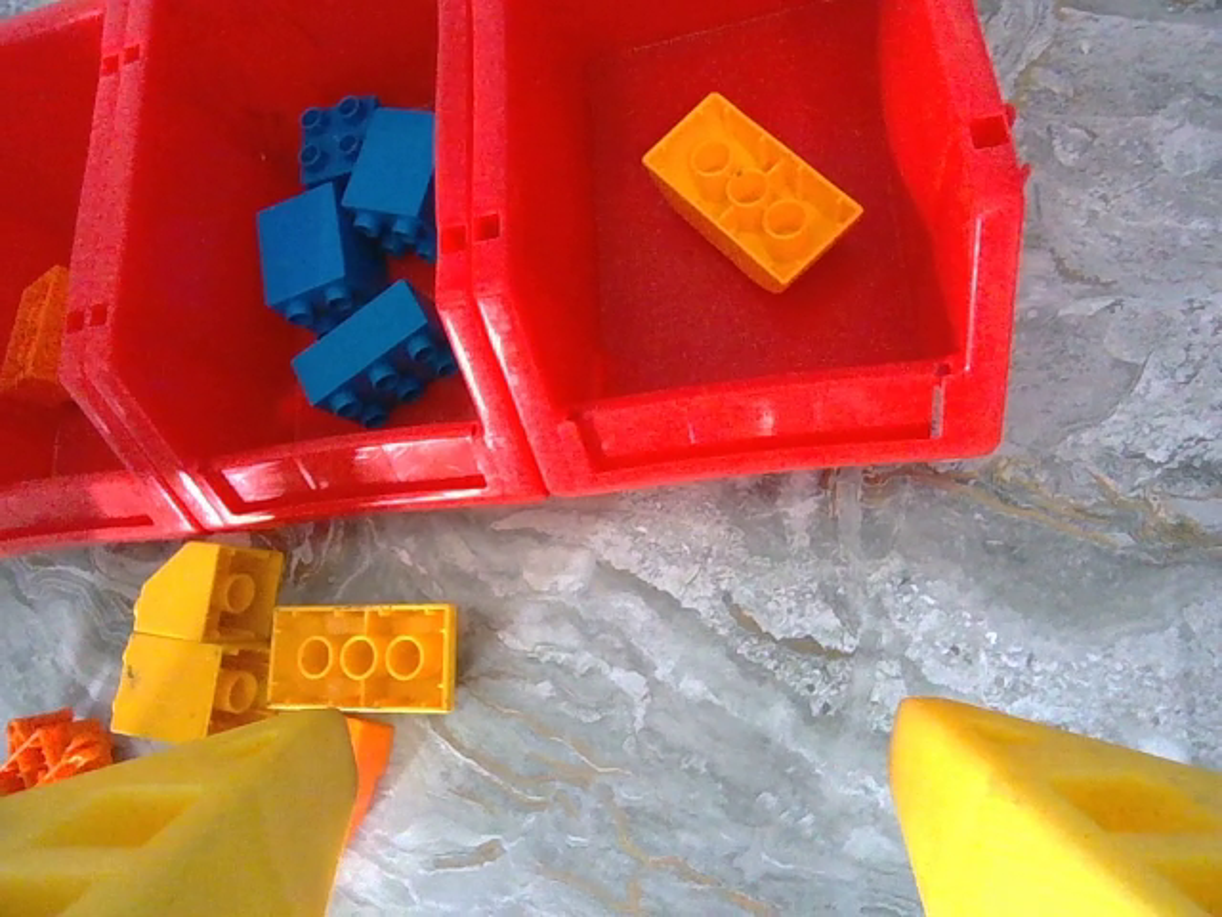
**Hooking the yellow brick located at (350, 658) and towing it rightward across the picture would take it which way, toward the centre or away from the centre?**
toward the centre

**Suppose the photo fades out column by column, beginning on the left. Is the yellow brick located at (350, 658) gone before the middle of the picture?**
yes

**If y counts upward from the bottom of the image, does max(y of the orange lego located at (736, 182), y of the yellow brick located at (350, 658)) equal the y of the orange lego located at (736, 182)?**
yes

